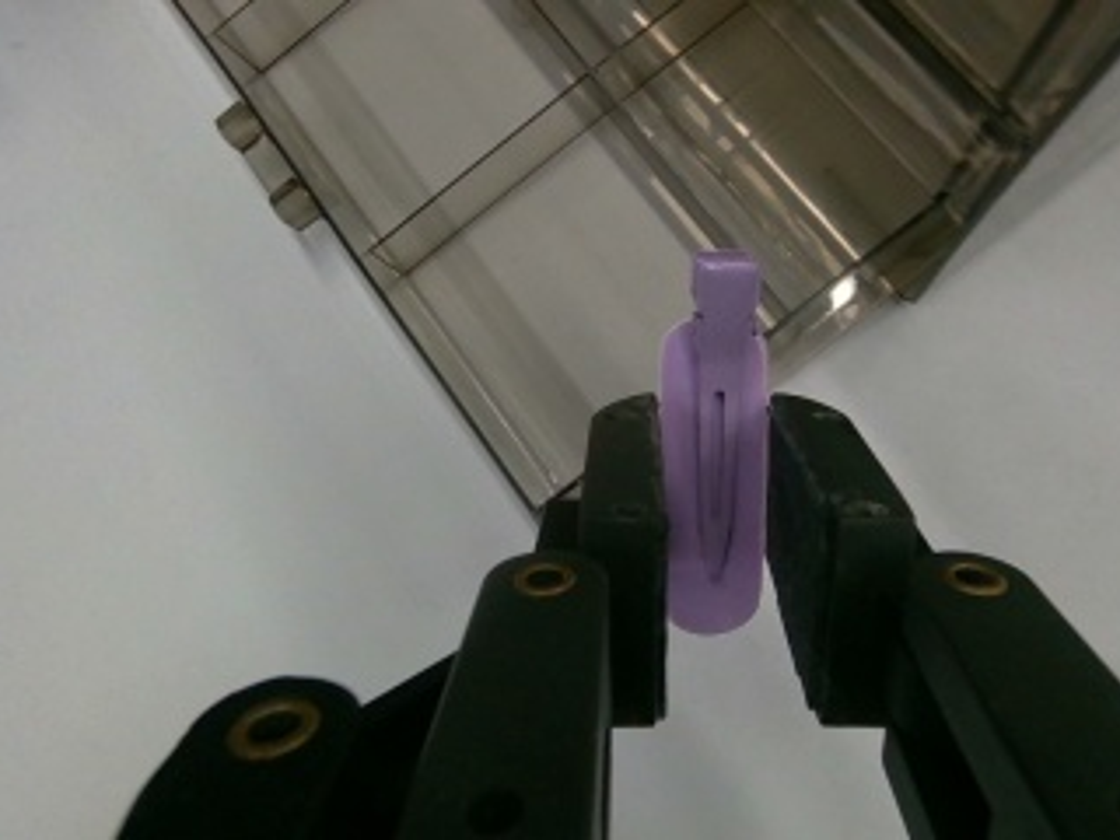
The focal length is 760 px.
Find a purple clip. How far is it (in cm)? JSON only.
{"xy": [712, 365], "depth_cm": 9.4}
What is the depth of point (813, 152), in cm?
17.8
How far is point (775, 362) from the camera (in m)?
0.172
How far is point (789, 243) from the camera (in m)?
0.176
